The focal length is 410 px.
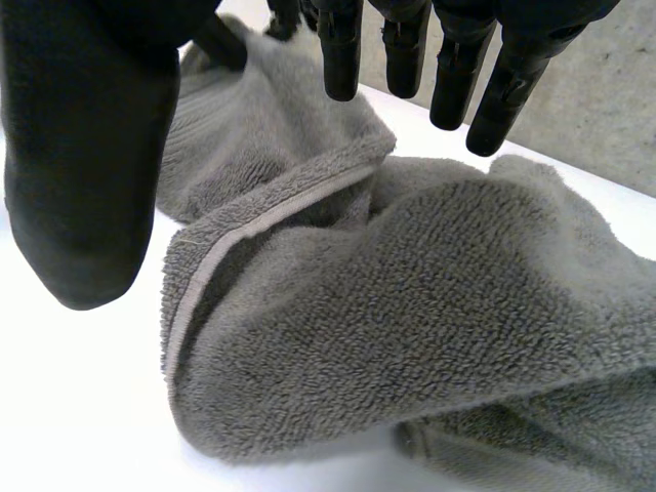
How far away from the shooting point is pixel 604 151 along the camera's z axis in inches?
23.31

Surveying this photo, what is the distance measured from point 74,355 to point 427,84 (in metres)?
0.717

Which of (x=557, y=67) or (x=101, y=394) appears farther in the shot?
(x=557, y=67)

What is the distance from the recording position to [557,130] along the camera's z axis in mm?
630

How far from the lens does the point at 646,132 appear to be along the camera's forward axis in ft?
1.811

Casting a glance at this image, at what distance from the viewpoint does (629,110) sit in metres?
0.558

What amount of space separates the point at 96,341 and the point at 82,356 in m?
0.013

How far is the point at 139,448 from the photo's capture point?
0.769ft

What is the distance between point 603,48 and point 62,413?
74.1cm

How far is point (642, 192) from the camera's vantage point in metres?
0.572

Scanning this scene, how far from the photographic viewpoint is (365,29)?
2.728ft

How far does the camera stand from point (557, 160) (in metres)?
0.638

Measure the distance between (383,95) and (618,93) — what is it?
0.395 m

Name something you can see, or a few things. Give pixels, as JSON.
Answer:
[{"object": "towel", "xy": [441, 308]}]

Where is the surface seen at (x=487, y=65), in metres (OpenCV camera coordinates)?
(0.275, -0.300, 0.677)

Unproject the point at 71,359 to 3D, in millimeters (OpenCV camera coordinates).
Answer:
(-172, 79, 271)
